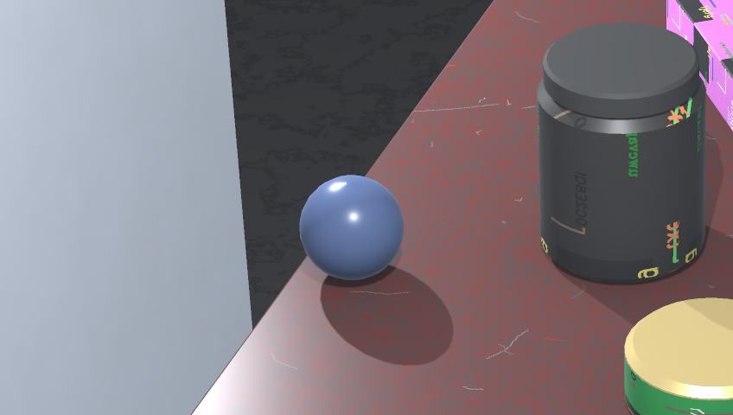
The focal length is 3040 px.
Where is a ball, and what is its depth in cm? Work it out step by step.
Location: (352, 227)
Endpoints: (299, 227), (403, 227)
Size in the image = 403 - 299 = 104 px
Actual size ≈ 5.4 cm
Depth = focal length · actual size / size in the image = 3040 · 5.4 / 104 = 157.8 cm
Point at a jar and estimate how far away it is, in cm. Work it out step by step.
Location: (621, 152)
Endpoints: (621, 22), (621, 282)
Size in the image = 282 - 22 = 260 px
Actual size ≈ 13.5 cm
Depth = focal length · actual size / size in the image = 3040 · 13.5 / 260 = 157.8 cm
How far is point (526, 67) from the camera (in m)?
1.79
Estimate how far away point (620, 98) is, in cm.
152.4
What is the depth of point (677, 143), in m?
1.54
